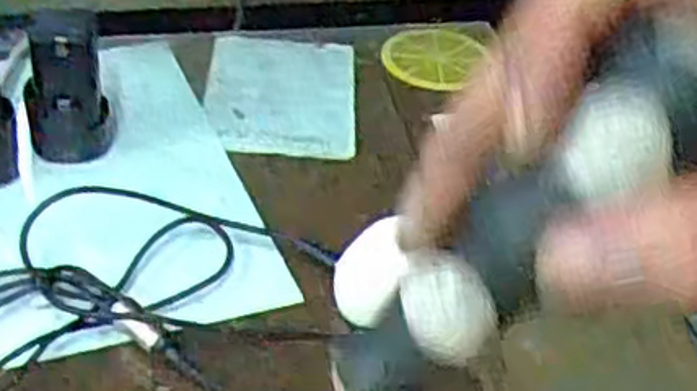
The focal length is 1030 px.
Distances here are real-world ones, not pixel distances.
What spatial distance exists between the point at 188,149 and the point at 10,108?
115 mm

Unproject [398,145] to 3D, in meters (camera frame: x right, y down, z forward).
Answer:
(0.035, -0.035, 0.726)

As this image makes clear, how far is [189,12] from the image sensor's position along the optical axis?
813mm

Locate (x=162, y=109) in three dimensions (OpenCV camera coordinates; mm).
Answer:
(-129, -59, 706)

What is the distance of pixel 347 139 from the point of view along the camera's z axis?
27.60 inches

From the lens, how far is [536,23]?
33.44 inches

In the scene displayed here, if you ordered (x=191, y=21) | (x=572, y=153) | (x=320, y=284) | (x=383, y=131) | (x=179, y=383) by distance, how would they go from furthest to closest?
1. (x=191, y=21)
2. (x=383, y=131)
3. (x=320, y=284)
4. (x=179, y=383)
5. (x=572, y=153)

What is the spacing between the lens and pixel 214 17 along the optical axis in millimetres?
815

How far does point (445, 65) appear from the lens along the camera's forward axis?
2.518ft

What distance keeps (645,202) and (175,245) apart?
430 millimetres

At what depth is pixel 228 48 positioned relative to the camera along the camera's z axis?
2.590 feet

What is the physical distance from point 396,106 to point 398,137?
0.026 metres

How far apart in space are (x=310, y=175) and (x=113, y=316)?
19.4 cm

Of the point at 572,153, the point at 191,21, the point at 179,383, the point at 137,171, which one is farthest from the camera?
the point at 191,21

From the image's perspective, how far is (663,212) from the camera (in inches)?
7.97

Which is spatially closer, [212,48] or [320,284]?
[320,284]

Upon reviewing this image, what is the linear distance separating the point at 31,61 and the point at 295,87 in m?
0.190

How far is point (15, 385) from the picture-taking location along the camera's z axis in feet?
1.661

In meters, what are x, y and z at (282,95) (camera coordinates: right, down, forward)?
(-0.047, -0.071, 0.727)

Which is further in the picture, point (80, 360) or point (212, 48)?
point (212, 48)

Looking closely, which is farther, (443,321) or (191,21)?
(191,21)

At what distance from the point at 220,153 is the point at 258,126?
0.037 m

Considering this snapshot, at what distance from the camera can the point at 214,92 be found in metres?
0.737
